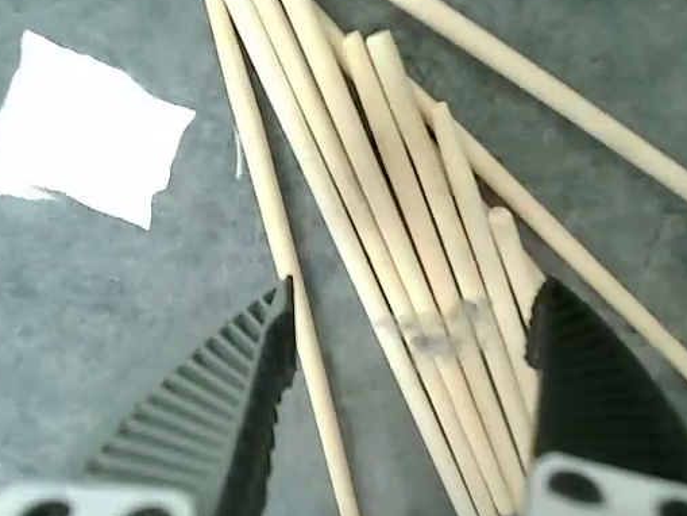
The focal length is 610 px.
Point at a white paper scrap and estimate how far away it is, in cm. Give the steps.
Location: (84, 130)
Edges: (0, 110), (170, 166)
Apparent size = √((170 - 0)² + (166 - 110)²) = 179 px
Real size ≈ 3.7 cm
Depth = focal length × real size / apparent size = 610 × 3.7 / 179 = 12.6 cm
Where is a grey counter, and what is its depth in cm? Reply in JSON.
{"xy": [51, 319], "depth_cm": 15.9}
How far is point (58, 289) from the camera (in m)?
0.155
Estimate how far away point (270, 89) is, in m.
0.124
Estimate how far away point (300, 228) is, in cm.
14.3
